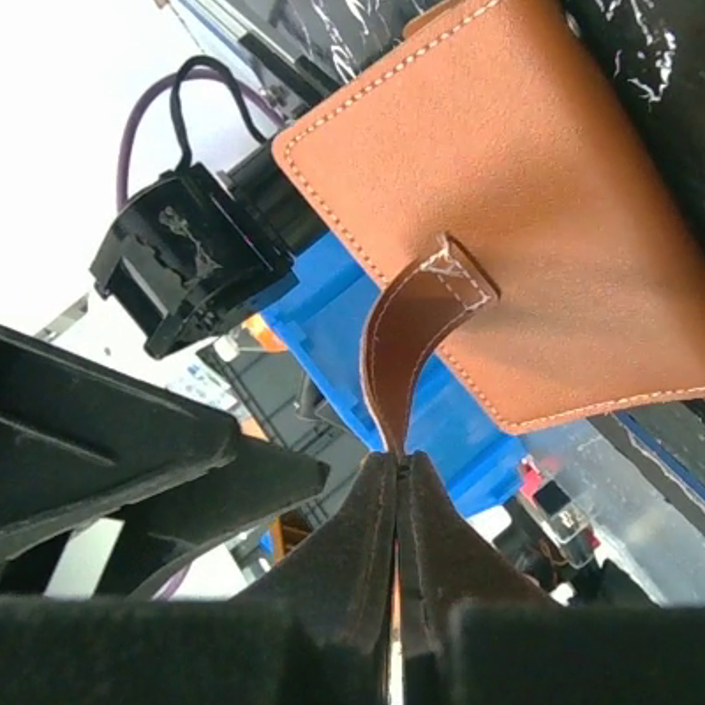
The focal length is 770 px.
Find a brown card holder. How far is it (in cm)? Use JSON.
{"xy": [471, 145], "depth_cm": 16.1}
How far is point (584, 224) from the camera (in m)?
0.161
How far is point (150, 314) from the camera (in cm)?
41.9
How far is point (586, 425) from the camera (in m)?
0.427
